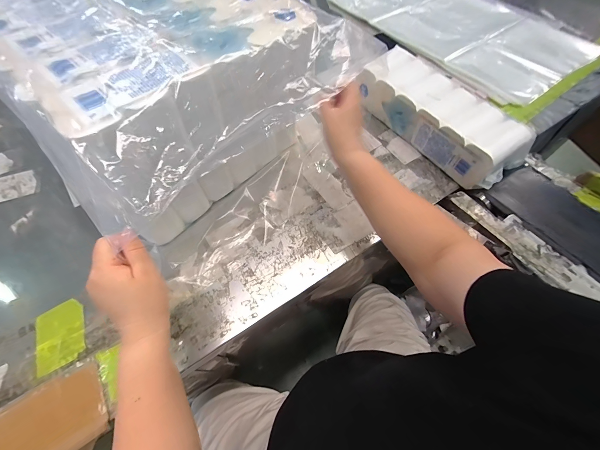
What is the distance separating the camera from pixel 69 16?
397 millimetres

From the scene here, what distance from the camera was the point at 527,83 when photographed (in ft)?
2.33

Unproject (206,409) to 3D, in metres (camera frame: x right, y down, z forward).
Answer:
(-0.214, 0.425, 0.610)

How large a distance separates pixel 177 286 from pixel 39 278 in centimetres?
25.5

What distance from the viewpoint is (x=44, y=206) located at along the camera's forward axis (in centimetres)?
55.4

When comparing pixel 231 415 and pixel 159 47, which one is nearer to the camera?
pixel 159 47

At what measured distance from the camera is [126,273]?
279 millimetres

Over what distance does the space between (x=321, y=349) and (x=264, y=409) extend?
2.039 feet

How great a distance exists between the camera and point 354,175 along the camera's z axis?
40.5 cm

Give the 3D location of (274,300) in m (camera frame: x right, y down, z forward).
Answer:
(-0.043, 0.128, 0.448)

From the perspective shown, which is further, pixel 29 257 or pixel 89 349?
pixel 29 257

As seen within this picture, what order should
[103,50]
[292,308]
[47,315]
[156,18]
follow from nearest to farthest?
[103,50] < [156,18] < [47,315] < [292,308]

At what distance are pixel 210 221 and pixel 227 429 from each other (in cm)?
42.4

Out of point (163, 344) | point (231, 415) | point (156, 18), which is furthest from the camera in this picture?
point (231, 415)

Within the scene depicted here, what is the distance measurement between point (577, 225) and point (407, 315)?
0.38 meters

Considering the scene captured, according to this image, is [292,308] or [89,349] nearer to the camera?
[89,349]

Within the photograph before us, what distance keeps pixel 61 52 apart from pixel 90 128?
172 mm

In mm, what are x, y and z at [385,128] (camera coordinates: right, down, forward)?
(211, -240, 656)

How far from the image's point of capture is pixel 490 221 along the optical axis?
51.3 cm

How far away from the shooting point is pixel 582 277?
454 mm

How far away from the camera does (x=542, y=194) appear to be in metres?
0.53

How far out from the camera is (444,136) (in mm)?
533

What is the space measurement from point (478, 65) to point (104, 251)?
0.96 m
